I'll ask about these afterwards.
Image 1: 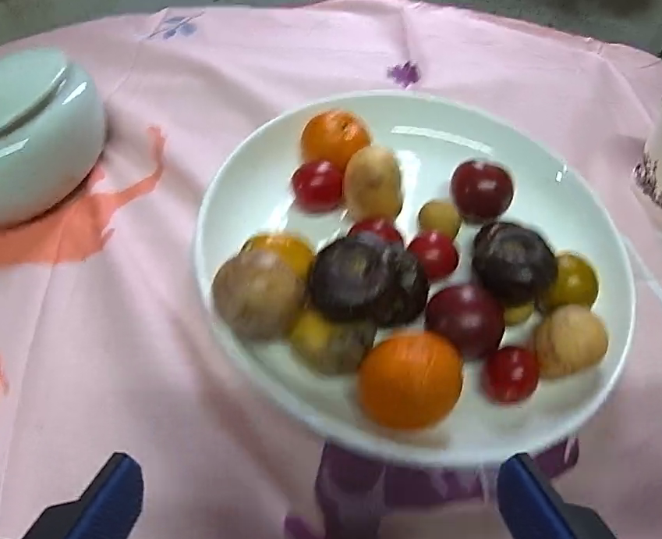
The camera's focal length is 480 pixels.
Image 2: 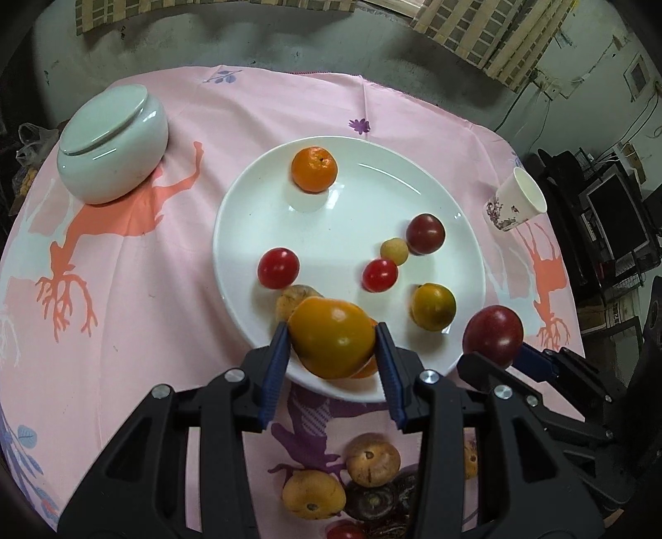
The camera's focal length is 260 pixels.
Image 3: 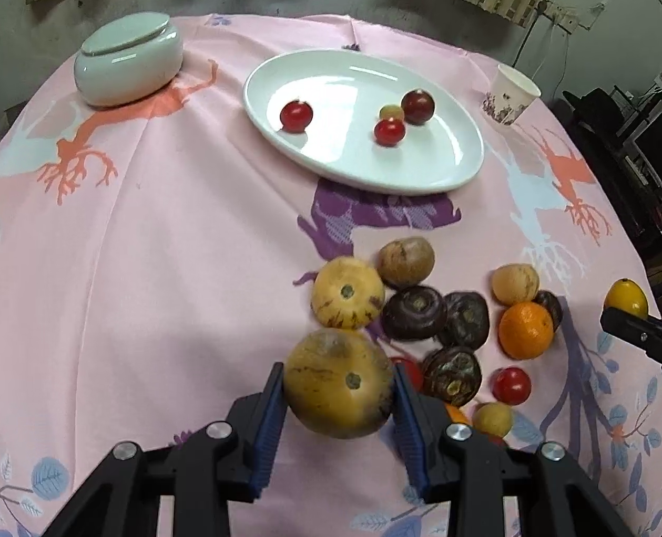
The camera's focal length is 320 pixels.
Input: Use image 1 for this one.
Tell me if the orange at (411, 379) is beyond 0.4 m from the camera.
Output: No
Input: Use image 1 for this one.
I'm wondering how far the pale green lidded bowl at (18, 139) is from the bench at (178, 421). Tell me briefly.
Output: Straight line: 0.200 m.
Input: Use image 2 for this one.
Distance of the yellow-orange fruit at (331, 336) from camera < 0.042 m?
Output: No
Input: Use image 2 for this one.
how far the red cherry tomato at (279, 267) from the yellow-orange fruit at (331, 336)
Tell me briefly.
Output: About 0.088 m, straight-line.
